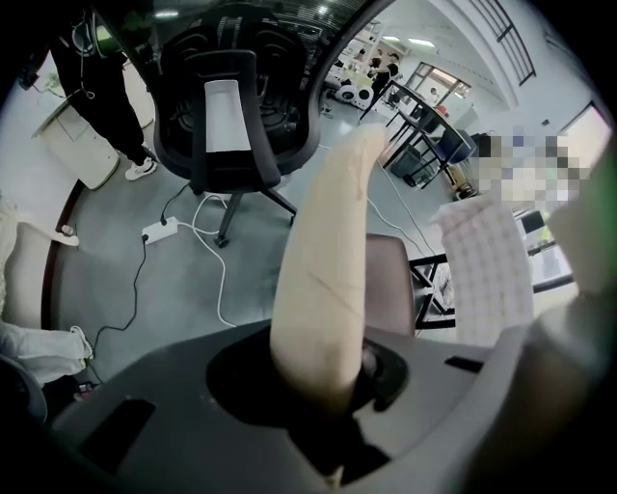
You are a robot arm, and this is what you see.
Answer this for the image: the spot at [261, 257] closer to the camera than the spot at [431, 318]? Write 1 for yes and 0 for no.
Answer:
1
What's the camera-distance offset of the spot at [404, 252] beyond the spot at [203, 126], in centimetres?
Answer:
19.8 centimetres
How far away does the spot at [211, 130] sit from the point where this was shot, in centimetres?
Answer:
21.4 centimetres
